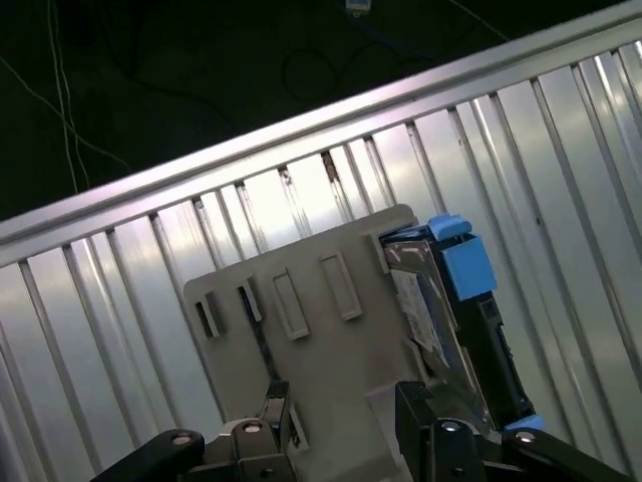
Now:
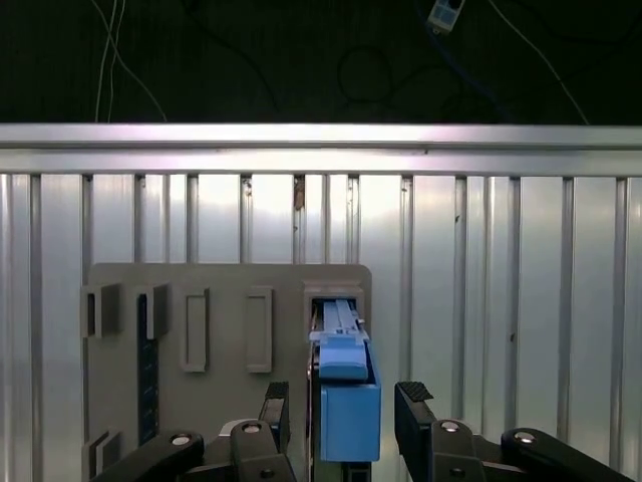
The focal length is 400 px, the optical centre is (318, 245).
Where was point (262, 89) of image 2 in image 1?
[222, 120]
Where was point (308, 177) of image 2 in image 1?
[332, 151]
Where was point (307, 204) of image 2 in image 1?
[339, 172]
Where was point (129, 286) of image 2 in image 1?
[220, 290]
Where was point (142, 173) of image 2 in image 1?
[197, 196]
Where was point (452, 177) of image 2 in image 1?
[444, 110]
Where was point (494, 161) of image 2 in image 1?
[469, 87]
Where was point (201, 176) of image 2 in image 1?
[246, 181]
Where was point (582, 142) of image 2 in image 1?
[533, 47]
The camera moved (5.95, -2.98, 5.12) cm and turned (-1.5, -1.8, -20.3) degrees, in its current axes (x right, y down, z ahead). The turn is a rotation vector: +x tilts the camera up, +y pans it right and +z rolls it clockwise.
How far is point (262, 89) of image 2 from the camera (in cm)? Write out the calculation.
Same point in image 1: (222, 120)
Lens distortion: small
Without the rotation = (222, 120) rotated by (1.5, 1.8, 20.3) degrees = (285, 86)
Parallax in x = 285 - 262 = 23 px
Pixels from centre = 285 - 318 = -33 px
Depth = (focal length × move right - pixels from centre × move ahead) / parallax = (400 × 5.95 - (-33) × 5.12) / 23 = (2380 - (-168.96)) / 23 = 2548.96 / 23 = 110.8 cm
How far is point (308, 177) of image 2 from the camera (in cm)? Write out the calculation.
Same point in image 1: (332, 151)
Lens distortion: small
Without the rotation = (332, 151) rotated by (1.5, 1.8, 20.3) degrees = (378, 153)
Parallax in x = 378 - 308 = 70 px
Pixels from centre = 378 - 318 = 60 px
Depth = (focal length × move right - pixels from centre × move ahead) / parallax = (400 × 5.95 - 60 × 5.12) / 70 = (2380 - 307.2) / 70 = 2072.8 / 70 = 29.6 cm
